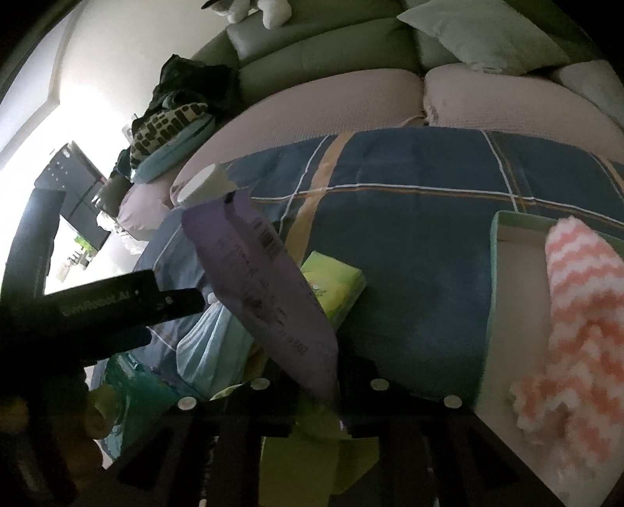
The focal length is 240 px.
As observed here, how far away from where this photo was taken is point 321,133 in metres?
0.394

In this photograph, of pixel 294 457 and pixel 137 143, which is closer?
pixel 294 457

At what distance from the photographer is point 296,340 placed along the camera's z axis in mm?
84

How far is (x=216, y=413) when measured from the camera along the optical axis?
62mm

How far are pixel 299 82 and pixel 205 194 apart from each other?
834 mm

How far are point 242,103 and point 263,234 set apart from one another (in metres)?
1.109

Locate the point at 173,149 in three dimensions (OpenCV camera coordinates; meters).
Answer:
(-0.522, -0.407, 0.745)

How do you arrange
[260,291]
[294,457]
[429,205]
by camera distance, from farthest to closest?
[429,205] → [294,457] → [260,291]

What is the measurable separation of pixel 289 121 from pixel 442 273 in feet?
1.561

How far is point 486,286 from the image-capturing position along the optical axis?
132mm

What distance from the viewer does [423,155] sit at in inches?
9.19

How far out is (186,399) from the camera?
64 millimetres

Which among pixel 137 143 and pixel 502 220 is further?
pixel 137 143

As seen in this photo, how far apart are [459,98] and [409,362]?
48.0cm

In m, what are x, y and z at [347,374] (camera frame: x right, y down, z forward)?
(0.013, 0.045, 0.081)

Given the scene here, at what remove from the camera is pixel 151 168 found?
75.2cm

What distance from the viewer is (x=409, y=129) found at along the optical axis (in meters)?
0.281

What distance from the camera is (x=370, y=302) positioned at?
16.4 cm

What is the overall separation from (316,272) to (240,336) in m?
0.072

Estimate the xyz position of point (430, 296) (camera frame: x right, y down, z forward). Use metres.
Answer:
(0.080, 0.028, 0.148)

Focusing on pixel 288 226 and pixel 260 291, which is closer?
pixel 260 291

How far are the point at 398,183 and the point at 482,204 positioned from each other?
84mm

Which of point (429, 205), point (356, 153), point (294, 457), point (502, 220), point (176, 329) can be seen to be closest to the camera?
point (294, 457)
